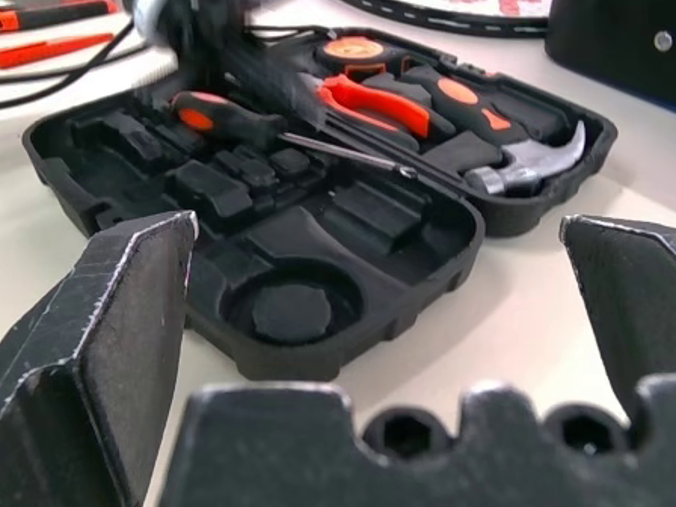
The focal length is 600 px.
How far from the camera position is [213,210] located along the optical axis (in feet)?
0.97

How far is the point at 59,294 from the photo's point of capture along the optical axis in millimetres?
69

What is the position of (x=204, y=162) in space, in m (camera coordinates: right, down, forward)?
(-0.075, -0.052, 0.337)

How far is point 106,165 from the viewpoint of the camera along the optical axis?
33.8 cm

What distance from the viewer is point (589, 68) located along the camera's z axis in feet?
1.62

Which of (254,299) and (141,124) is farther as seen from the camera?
(141,124)

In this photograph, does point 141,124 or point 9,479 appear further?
point 141,124

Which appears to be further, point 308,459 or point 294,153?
point 294,153

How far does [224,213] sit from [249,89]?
10.7 centimetres

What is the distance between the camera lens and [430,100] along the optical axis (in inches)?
15.66

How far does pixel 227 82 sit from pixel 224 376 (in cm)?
21.6

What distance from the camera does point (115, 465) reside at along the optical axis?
68 millimetres

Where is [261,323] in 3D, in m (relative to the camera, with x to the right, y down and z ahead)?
(-0.030, 0.027, 0.242)

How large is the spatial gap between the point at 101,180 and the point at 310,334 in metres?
0.16

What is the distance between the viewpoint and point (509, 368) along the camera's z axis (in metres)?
0.25

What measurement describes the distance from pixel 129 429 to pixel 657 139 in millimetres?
442

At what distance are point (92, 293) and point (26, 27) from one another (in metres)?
0.57

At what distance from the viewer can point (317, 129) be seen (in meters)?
0.35

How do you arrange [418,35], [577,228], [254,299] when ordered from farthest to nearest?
1. [418,35]
2. [254,299]
3. [577,228]

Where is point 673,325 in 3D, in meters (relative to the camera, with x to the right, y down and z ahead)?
(0.041, 0.009, 0.073)

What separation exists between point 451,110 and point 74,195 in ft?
0.76

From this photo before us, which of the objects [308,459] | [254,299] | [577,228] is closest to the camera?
[308,459]

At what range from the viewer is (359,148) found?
0.33 metres
